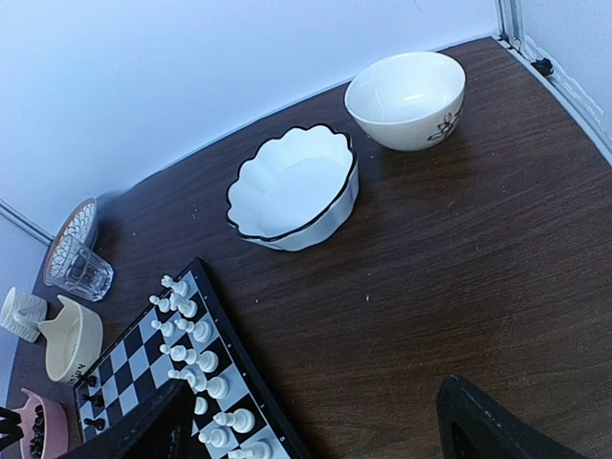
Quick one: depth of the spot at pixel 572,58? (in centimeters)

~26.9 cm

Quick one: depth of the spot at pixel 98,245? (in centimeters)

~52.8 cm

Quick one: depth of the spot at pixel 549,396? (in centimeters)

~15.1 cm

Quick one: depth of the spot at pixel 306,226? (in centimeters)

~26.2 cm

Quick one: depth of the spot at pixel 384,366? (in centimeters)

~21.6 cm

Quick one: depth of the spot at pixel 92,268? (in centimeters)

~40.7 cm

